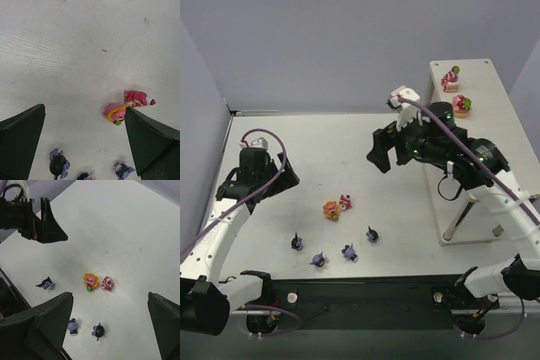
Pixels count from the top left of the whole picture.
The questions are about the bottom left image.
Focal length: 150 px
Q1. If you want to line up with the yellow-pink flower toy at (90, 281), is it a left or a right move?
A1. Left!

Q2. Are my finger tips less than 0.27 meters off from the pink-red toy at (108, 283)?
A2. No

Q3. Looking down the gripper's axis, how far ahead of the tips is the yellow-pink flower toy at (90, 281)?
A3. About 208 millimeters, forward only.

